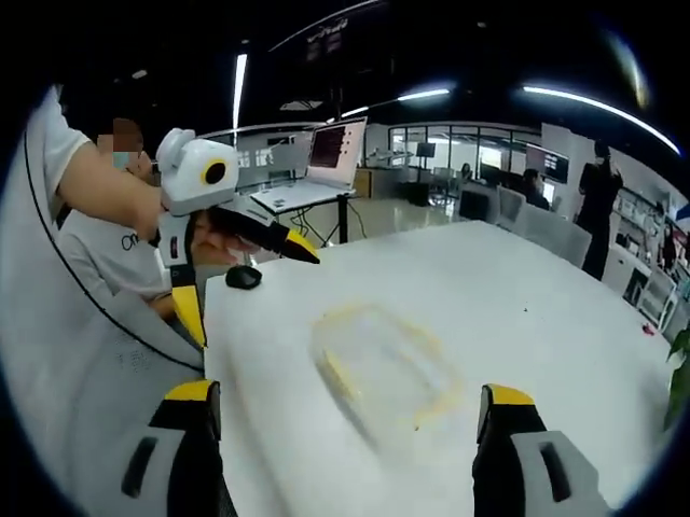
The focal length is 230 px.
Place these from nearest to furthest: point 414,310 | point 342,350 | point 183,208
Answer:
point 183,208 → point 342,350 → point 414,310

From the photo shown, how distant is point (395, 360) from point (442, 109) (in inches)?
236.86

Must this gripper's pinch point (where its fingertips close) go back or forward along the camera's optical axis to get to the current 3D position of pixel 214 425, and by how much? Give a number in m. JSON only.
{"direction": "back", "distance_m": 0.062}

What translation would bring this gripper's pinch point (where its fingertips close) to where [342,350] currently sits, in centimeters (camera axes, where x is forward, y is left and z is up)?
(19.5, 1.6, -5.5)

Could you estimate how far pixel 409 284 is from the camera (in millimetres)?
480

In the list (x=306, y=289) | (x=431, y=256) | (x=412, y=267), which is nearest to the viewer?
(x=306, y=289)

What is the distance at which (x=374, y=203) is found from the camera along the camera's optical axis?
14.739ft

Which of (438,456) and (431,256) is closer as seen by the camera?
(438,456)

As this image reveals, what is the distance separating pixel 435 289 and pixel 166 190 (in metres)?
0.49

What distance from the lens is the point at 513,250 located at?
672 millimetres

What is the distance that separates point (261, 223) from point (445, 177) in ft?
17.44

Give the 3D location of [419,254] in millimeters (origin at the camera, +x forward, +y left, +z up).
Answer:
(615, -208, 59)

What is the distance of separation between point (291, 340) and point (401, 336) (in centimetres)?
17.3

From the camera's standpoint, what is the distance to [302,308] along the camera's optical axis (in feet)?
1.35

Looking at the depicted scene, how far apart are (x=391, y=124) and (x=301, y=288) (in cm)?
650.9

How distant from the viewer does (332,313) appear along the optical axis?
15.60 inches

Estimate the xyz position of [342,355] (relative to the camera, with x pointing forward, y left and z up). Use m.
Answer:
(0.314, 0.005, -0.116)

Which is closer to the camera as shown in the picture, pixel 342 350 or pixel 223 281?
pixel 342 350

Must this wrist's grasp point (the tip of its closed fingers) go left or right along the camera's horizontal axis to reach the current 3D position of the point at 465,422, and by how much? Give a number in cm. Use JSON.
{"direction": "right", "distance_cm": 13.3}

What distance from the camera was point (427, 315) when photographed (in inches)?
15.31

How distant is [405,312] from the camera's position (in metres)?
0.40

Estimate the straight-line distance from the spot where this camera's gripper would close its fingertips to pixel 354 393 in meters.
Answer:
0.16

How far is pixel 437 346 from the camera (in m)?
0.32

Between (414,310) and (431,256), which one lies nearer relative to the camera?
(414,310)

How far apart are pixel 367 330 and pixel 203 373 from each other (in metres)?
0.28

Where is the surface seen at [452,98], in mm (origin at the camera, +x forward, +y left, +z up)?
(3600, -2439, 4066)

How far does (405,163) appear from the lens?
15.824ft
